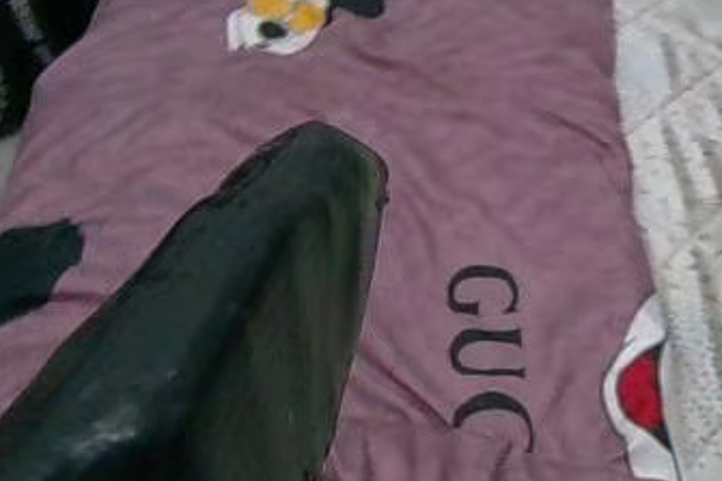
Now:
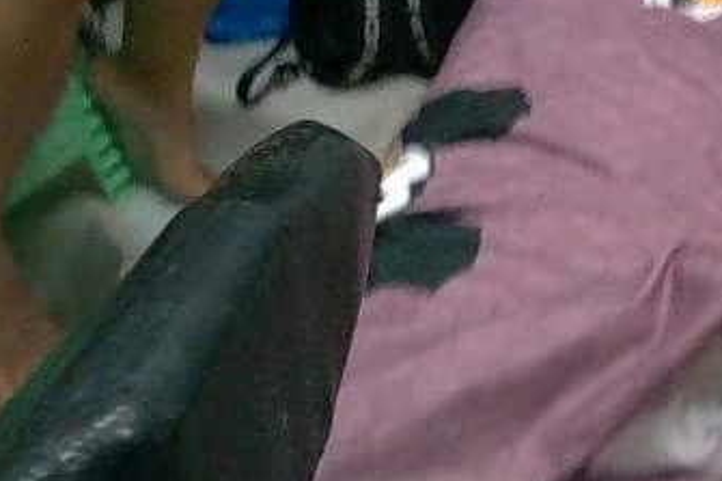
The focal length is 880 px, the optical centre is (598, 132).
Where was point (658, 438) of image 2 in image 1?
out of view
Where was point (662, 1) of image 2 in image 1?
[248, 37]
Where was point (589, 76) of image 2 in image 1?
[155, 176]
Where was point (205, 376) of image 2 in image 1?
on the gripper
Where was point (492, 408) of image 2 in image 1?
out of view
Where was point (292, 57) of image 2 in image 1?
out of view
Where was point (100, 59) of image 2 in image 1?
out of view
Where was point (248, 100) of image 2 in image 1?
out of view
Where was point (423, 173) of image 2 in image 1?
out of view
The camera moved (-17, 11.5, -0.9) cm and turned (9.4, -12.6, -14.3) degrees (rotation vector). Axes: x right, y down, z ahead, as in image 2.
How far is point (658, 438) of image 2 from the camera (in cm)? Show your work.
In image 1: out of view, so can't triangulate
Depth by eye ≈ 37.5 cm
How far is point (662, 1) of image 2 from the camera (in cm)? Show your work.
In image 1: (248, 37)
Lens distortion: small
With the camera's turn undone = (248, 37) rotated by (-9.4, 12.6, 14.3) degrees = (472, 127)
Parallax in x = 472 - 662 = -190 px
Pixels from centre = 472 - 598 = -126 px
Depth = (focal length × move right - pixels from centre × move ahead) / parallax = (880 × (-17) - (-126) × (-0.9)) / (-190) = (-14960 - 113.4) / (-190) = -15073.4 / (-190) = 79.3 cm
